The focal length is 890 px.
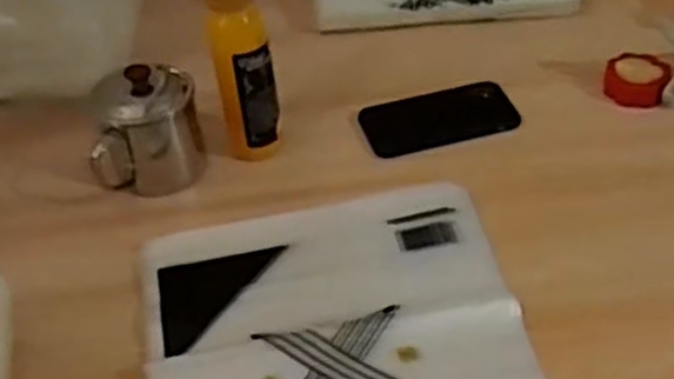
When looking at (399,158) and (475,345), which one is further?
(399,158)

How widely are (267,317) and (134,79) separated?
0.245 m

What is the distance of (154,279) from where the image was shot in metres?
0.732

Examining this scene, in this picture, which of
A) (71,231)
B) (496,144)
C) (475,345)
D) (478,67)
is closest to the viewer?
(475,345)

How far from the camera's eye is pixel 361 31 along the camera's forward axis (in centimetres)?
97.6

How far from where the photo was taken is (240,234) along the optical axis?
30.31 inches

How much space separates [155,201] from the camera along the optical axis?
805mm

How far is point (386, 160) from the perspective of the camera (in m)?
0.835

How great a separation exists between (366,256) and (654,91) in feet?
1.127

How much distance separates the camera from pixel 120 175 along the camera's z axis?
0.794 m

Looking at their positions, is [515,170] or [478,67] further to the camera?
[478,67]

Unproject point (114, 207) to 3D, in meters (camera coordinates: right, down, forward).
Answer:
(-0.194, 0.016, 0.785)

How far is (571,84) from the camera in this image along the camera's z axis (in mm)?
892

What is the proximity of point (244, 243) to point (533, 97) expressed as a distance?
331mm

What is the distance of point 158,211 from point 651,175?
43.9 centimetres

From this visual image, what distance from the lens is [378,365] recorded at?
65.0 cm

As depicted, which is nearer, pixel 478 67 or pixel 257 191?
pixel 257 191

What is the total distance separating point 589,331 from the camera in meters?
0.681

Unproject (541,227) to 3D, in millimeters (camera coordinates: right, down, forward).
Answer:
(177, 33, 759)

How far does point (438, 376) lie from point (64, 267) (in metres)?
0.310

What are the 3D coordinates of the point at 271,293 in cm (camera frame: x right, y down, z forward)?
(-5.3, 8.4, 71.4)

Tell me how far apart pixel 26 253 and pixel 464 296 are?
34.8 centimetres

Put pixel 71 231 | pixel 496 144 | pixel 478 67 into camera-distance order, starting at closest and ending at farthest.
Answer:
pixel 71 231, pixel 496 144, pixel 478 67
